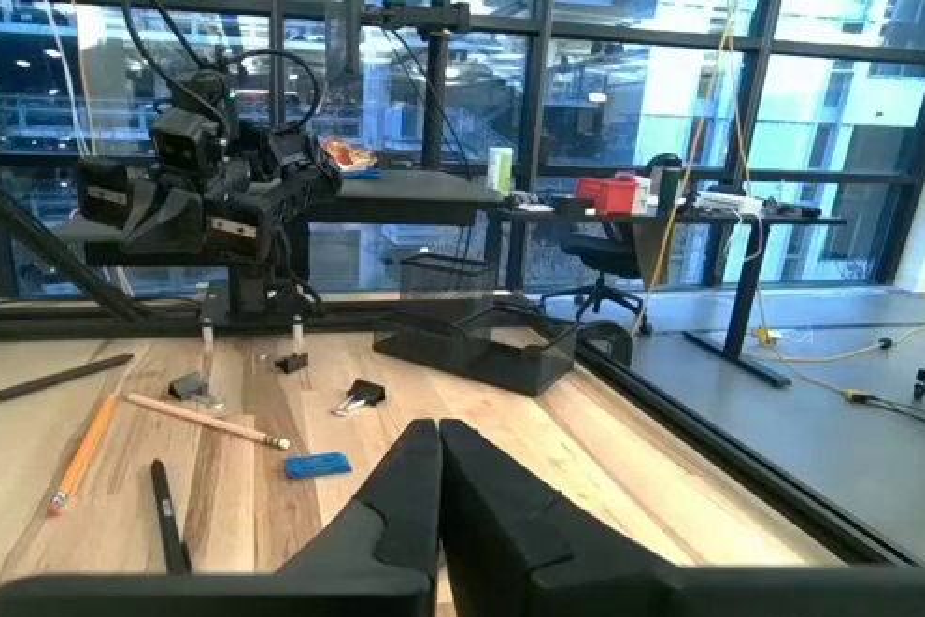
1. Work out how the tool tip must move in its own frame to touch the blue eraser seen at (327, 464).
Left: 5.7 cm, down: 19.6 cm and forward: 30.0 cm.
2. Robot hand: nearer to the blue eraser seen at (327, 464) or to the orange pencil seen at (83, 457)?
The blue eraser.
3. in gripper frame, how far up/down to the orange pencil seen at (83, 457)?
Down: 19.1 cm.
